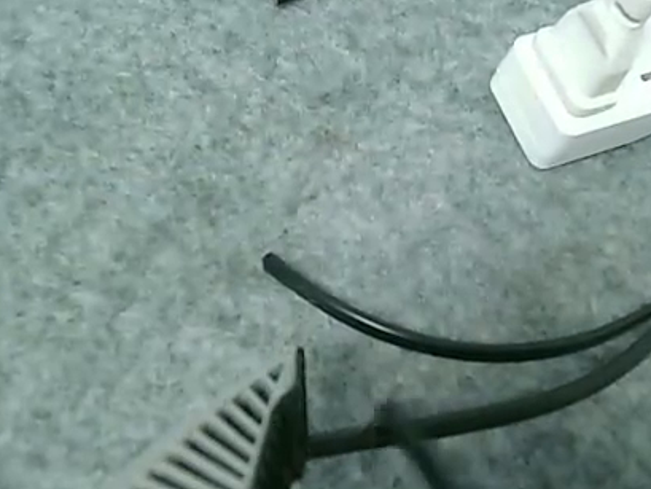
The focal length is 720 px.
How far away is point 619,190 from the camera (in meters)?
0.182

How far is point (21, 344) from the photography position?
147mm

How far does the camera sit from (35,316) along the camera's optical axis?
0.149 meters

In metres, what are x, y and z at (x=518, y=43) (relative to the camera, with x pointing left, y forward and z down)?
(-0.047, 0.172, -0.049)

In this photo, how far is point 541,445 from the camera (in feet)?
0.506

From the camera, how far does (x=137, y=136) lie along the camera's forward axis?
168 millimetres

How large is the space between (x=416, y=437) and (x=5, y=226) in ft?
0.315

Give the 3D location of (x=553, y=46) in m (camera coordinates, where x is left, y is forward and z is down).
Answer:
(-0.053, 0.165, -0.046)

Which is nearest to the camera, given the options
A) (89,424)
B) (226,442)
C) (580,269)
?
(226,442)

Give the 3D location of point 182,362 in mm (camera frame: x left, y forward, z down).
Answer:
(29, 150, 24)

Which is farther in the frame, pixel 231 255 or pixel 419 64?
pixel 419 64

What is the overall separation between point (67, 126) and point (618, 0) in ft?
0.401

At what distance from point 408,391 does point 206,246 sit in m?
0.054

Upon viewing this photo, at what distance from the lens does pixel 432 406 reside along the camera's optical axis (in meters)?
0.154

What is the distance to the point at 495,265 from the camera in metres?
0.168

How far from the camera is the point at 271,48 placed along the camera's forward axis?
182mm

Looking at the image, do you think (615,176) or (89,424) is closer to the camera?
(89,424)

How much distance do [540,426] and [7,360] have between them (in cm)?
11.1

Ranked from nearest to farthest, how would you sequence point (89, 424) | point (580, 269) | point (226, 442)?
point (226, 442) → point (89, 424) → point (580, 269)

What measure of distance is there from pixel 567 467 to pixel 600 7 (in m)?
0.100

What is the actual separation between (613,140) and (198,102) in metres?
0.105

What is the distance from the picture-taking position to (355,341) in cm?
15.7
